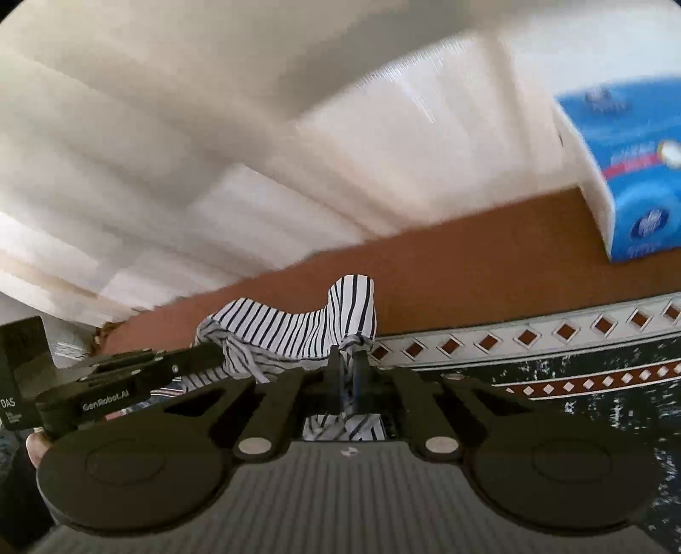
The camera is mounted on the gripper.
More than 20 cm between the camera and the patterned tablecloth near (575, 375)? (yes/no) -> no
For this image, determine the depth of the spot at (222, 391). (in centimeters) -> 7.9
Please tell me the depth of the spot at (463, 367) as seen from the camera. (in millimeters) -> 161
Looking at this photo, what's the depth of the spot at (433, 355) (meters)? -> 0.177
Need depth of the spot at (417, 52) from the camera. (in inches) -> 5.2
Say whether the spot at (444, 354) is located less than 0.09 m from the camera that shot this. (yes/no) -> no
